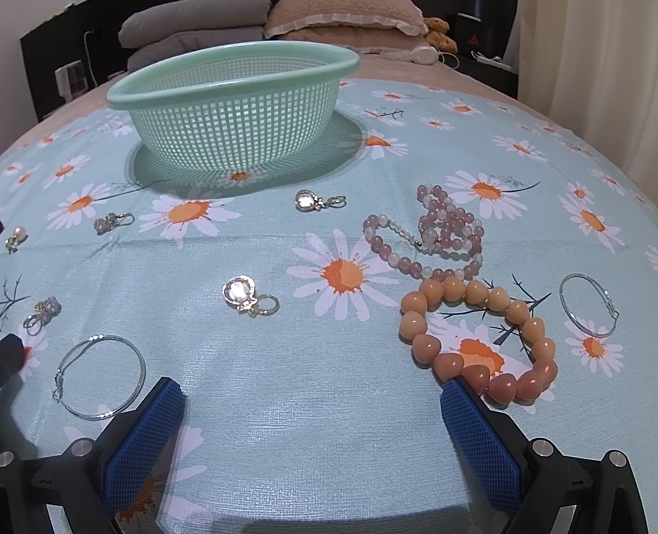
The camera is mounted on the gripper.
- Calculate the distance from the green basket located at (x=231, y=118) to the point at (x=213, y=260).
- around 8.9 centimeters
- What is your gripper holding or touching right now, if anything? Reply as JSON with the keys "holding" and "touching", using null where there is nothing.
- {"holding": null, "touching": null}
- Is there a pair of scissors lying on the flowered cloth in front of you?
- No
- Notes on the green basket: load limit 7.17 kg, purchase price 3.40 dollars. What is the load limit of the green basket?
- 7.17 kg
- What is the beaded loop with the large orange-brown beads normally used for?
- Wearing on the wrist as jewelry
